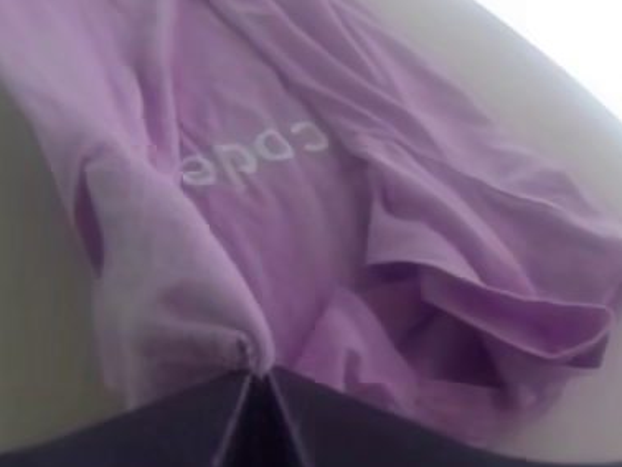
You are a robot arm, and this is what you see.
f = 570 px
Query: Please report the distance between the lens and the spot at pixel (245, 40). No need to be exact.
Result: 34 cm
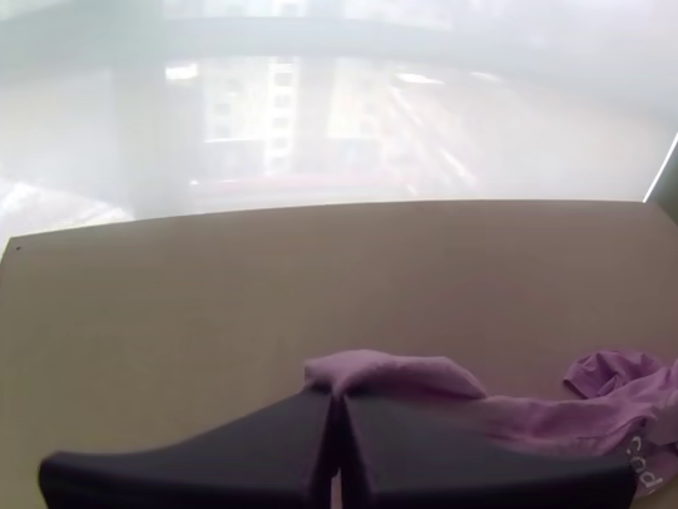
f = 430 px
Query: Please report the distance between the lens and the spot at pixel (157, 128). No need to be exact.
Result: 67 cm
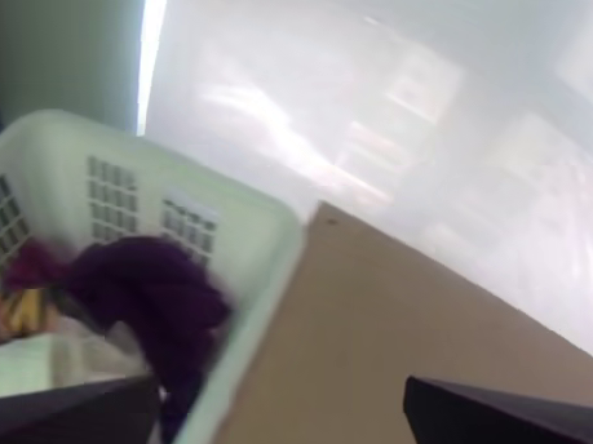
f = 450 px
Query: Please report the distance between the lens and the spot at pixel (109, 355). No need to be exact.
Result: 38 cm
